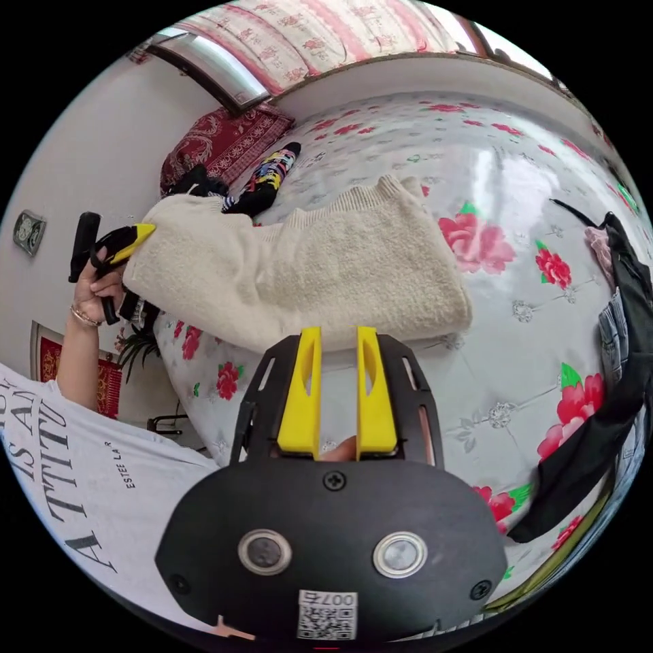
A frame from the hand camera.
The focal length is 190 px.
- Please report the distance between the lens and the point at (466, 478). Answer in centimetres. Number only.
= 16.6
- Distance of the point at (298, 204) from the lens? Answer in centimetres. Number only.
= 51.5
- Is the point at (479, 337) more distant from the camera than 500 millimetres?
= no
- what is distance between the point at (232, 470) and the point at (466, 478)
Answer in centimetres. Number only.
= 28.2
